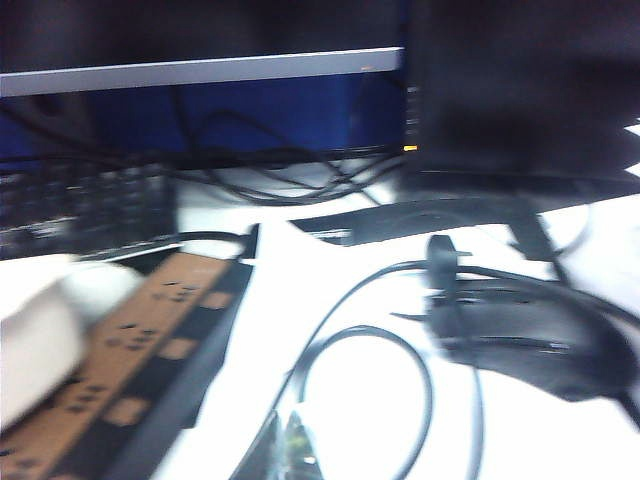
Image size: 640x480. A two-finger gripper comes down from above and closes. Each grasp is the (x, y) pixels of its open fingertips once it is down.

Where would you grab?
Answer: [[410, 264], [473, 264]]

